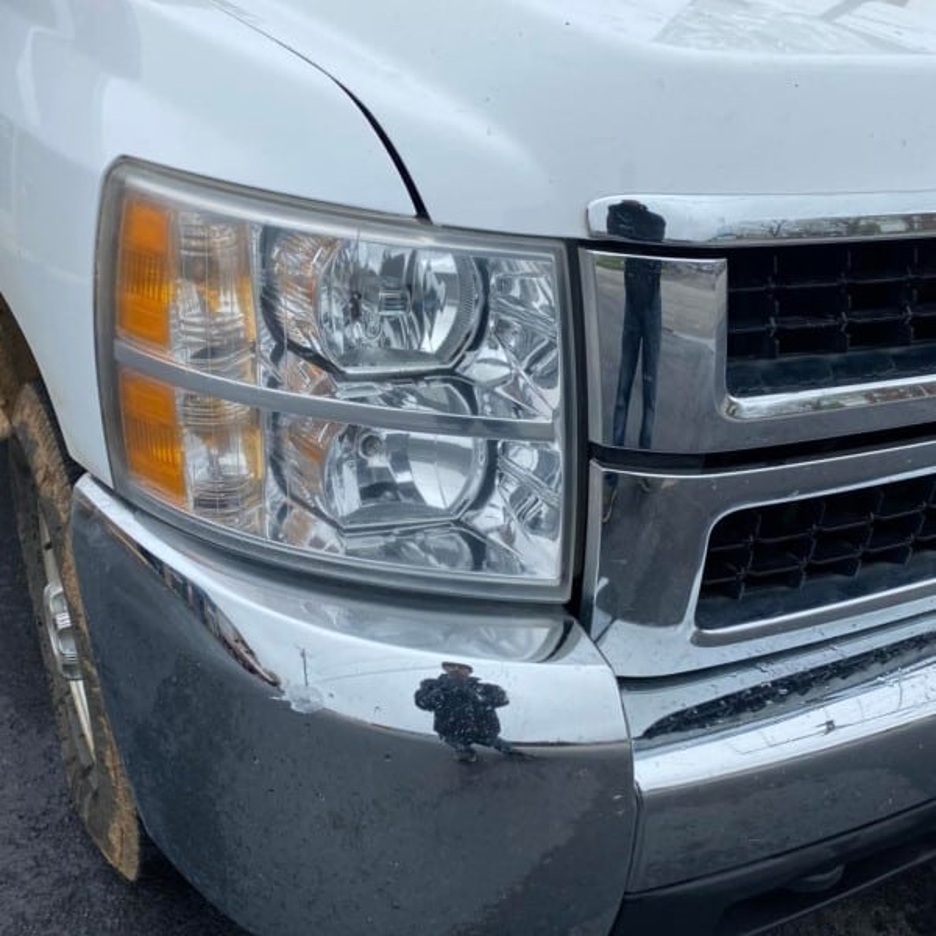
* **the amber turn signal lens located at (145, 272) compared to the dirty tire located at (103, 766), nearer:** amber turn signal lens
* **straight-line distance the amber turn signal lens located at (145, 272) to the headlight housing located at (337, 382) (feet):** 0.7
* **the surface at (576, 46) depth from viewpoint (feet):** 5.2
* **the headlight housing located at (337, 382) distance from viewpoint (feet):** 5.4
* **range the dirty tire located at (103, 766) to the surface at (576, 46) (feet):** 3.4
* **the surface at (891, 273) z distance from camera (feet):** 5.6
